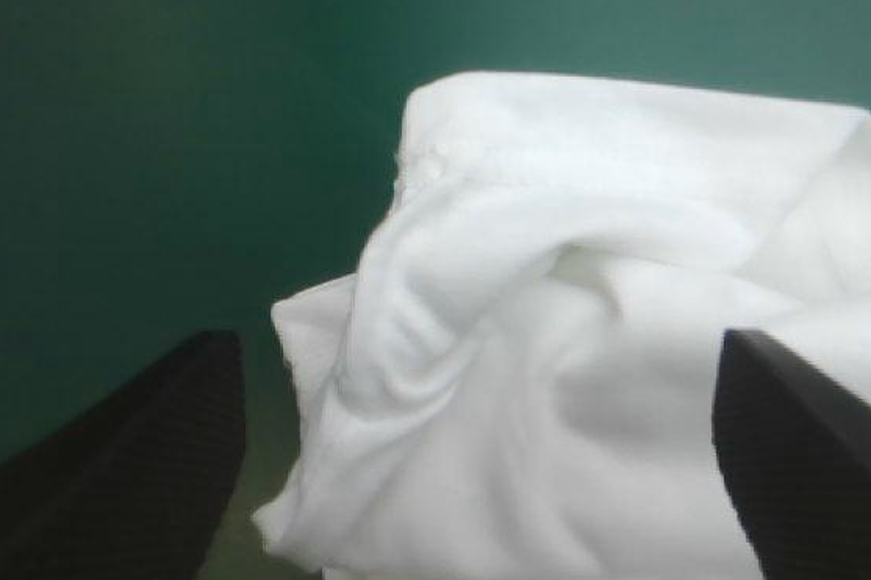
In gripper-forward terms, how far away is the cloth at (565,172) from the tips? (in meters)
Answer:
0.065 m
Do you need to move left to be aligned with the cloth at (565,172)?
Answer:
no
